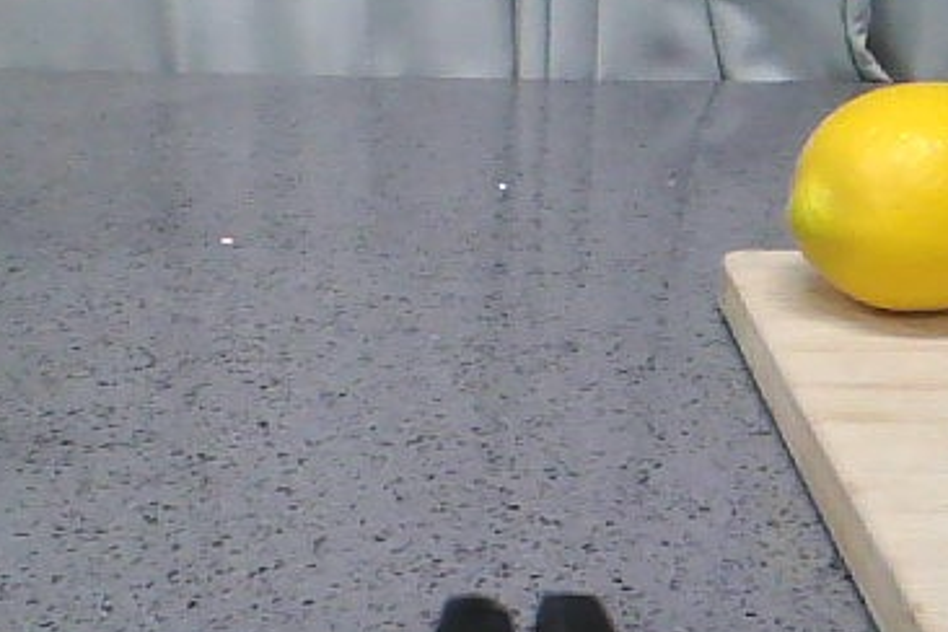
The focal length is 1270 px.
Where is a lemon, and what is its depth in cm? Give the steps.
Position in the image: (938, 192)
Opposite edges: (936, 84), (936, 312)
Size in the image = 312 - 84 = 228 px
Real size ≈ 6.3 cm
Depth = focal length × real size / size in the image = 1270 × 6.3 / 228 = 35.1 cm
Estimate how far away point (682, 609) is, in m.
0.268
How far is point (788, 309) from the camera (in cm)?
36.9
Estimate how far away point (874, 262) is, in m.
0.344
